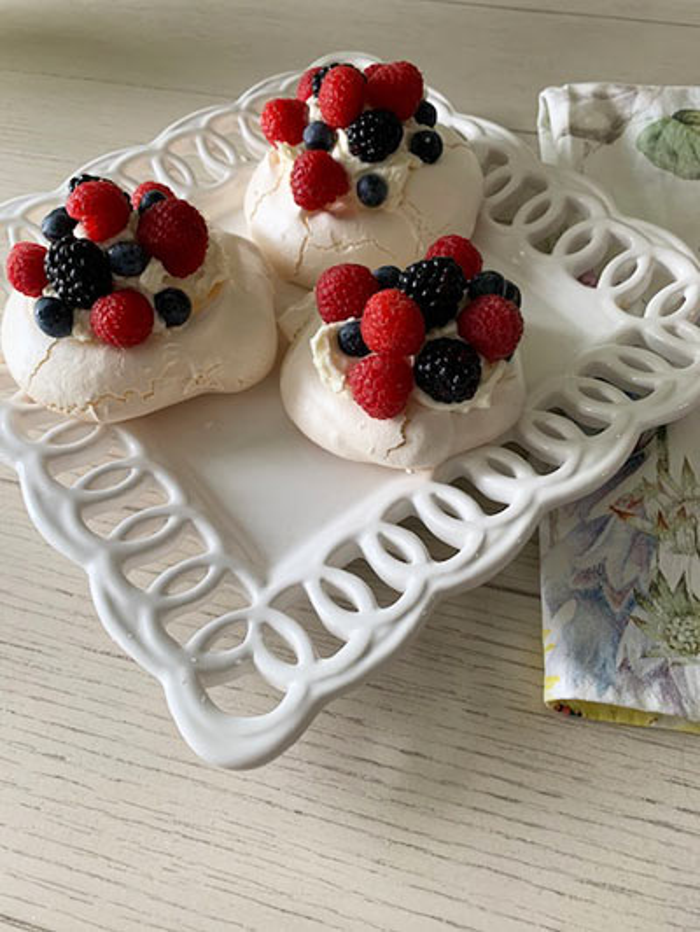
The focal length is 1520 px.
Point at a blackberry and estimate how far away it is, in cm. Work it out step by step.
Pixel: (77, 271)
Opposite edges: (58, 240), (97, 298)
Span in the image = √((97 − 58)² + (298 − 240)²) = 70 px
True span ≈ 2.5 cm
Distance from the camera = focal length × true span ÷ span in the image = 1520 × 2.5 ÷ 70 = 54.3 cm
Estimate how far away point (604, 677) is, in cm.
52.4
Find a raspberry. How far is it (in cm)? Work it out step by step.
Pixel: (174, 235)
Opposite edges: (154, 205), (195, 270)
Span in the image = √((195 − 154)² + (270 − 205)²) = 77 px
True span ≈ 2.8 cm
Distance from the camera = focal length × true span ÷ span in the image = 1520 × 2.8 ÷ 77 = 55.3 cm
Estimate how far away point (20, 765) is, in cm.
52.5
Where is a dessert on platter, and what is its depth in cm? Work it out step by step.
Pixel: (406, 359)
Opposite edges: (282, 397), (522, 322)
Span in the image = √((522 − 282)² + (397 − 322)²) = 251 px
True span ≈ 9.0 cm
Distance from the camera = focal length × true span ÷ span in the image = 1520 × 9.0 ÷ 251 = 54.5 cm
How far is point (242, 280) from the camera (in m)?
0.589
